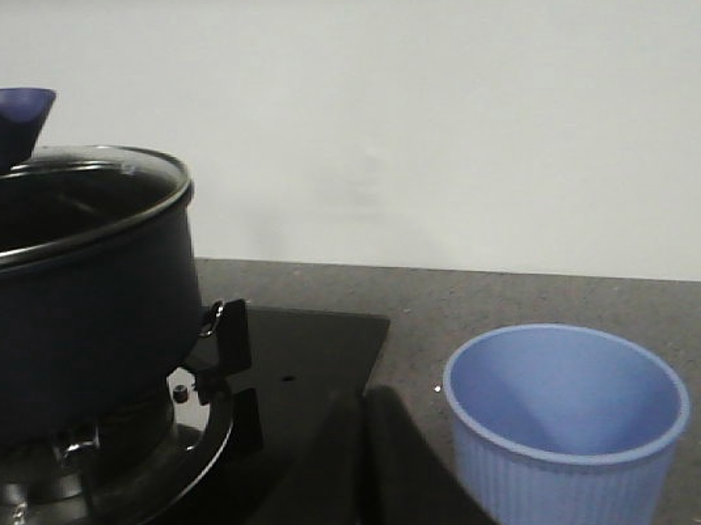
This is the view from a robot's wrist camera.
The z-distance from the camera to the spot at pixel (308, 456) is 3.5 inches.
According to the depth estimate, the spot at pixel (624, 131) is 19.4 inches from the camera.
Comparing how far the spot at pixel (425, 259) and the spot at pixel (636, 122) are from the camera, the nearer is the spot at pixel (636, 122).
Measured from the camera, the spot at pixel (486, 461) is 8.4 inches away.
